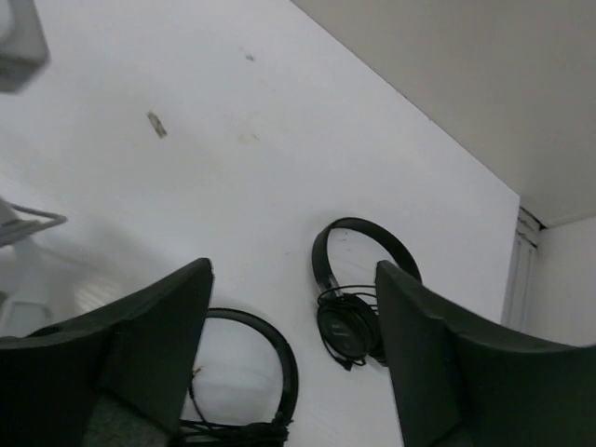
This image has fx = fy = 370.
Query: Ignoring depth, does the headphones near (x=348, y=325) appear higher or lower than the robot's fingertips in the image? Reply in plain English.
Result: The headphones near (x=348, y=325) is lower in the image.
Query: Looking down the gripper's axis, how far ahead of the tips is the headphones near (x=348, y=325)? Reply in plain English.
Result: Only counting the approach direction, the headphones near (x=348, y=325) is forward of the fingertip plane by 3.2in.
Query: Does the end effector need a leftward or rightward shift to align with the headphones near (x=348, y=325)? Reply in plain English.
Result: In the photo, the headphones near (x=348, y=325) is found to the right of the gripper.
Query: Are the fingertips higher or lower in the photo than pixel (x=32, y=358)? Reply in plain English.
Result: The fingertips are higher in the photo.
